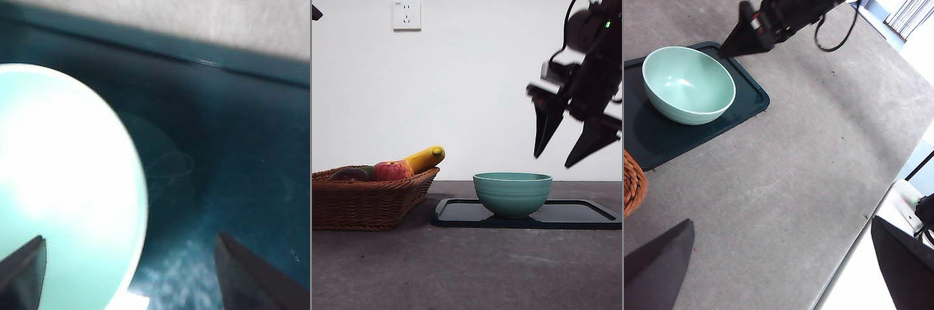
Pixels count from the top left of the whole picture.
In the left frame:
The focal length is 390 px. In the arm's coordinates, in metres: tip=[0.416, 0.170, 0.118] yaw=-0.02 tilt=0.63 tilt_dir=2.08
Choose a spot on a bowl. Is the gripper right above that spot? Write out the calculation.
Bowl: pixel (11, 207)
Going straight down, the gripper lands at: (182, 236)
Error right in the image ≈ -0.093 m
Error up in the image ≈ 0.014 m
Image right, in the arm's axes = (cos(yaw), sin(yaw)) = (cos(-0.02), sin(-0.02)) = (1.000, -0.020)
Image up, in the arm's axes = (-sin(yaw), cos(yaw)) = (0.020, 1.000)
Move = error right × image right + error up × image up = -0.093 × (1.000, -0.020) + 0.014 × (0.020, 1.000) = (-0.093, 0.016) m
Target = tip + move = (0.416, 0.170) + (-0.093, 0.016) = (0.323, 0.186) m
Distance to move = √((-0.093)² + 0.016²) = 0.094 m
Lined up (within 0.02 m)? 0.094 ≥ 0.02, so no
